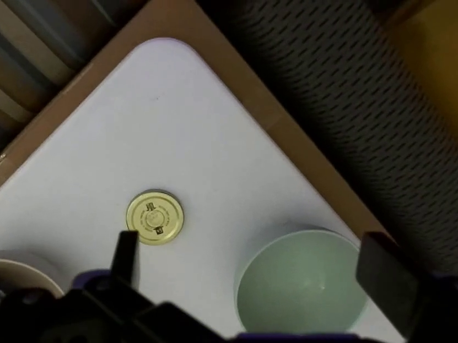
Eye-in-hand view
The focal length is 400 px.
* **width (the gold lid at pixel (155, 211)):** 2.5 in
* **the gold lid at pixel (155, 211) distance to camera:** 17.9 in
